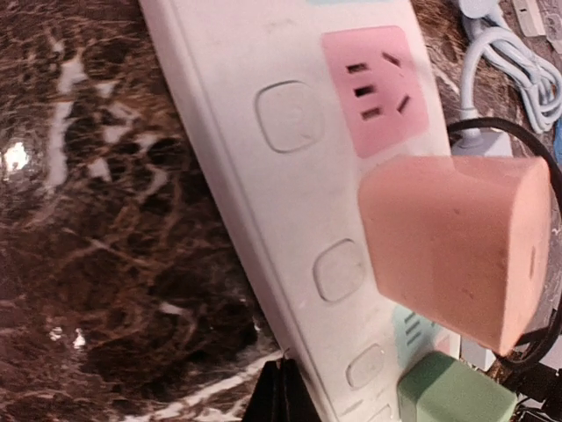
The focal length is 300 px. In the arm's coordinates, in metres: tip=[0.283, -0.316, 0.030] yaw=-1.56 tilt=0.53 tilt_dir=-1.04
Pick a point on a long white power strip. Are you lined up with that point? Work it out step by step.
Long white power strip: pixel (299, 94)
Spot straight below the gripper: (261, 348)
Error right in the picture ~ 0.000 m
Error up in the picture ~ 0.084 m
Picture right, in the arm's axes = (cos(yaw), sin(yaw)) = (cos(-1.56), sin(-1.56)) = (0.011, -1.000)
Picture up, in the arm's axes = (-sin(yaw), cos(yaw)) = (1.000, 0.011)
Move = error right * picture right + error up * picture up = 0.000 * (0.011, -1.000) + 0.084 * (1.000, 0.011) = (0.084, 0.001) m
Target = tip + move = (0.283, -0.316) + (0.084, 0.001) = (0.367, -0.315) m
Length of the move = sqrt(0.084**2 + 0.001**2) = 0.084 m
Lined up (within 0.02 m)? 0.084 >= 0.02, so no
